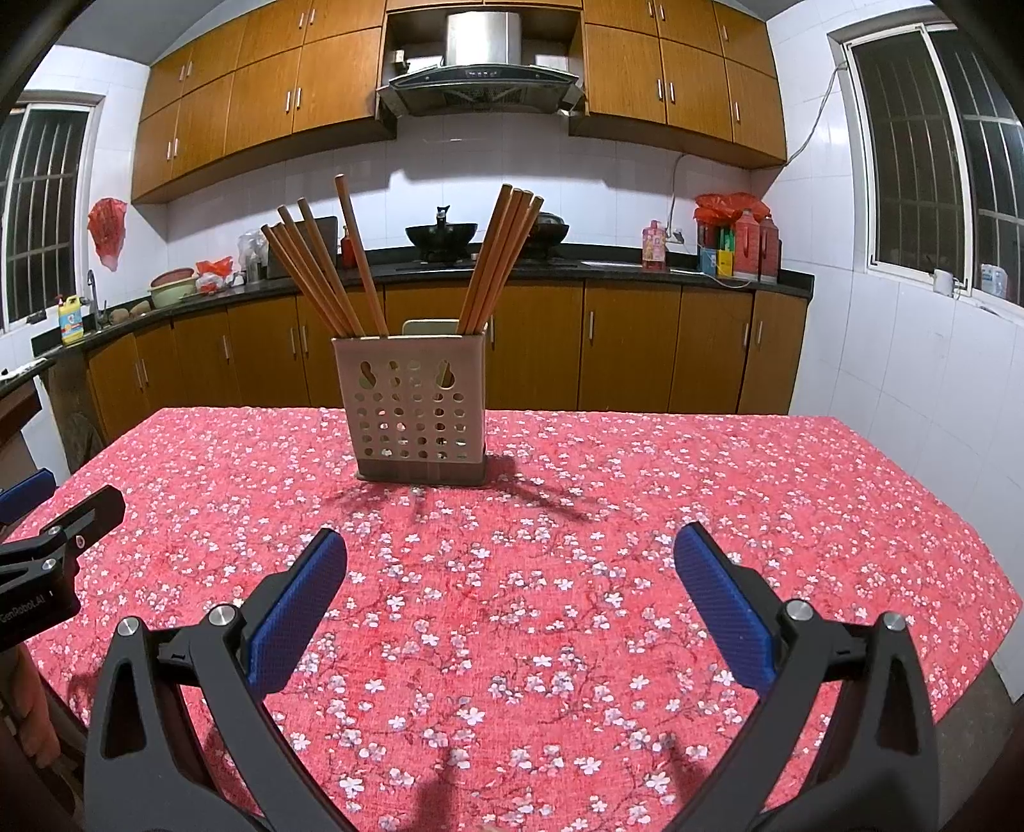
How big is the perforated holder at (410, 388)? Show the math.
Actual size ≈ 15.7 cm
Edges: (409, 321), (409, 482)
Size in pixels = 482 - 321 = 161 px
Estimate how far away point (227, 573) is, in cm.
23.5
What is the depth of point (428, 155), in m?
1.669
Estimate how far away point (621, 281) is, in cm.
143.5
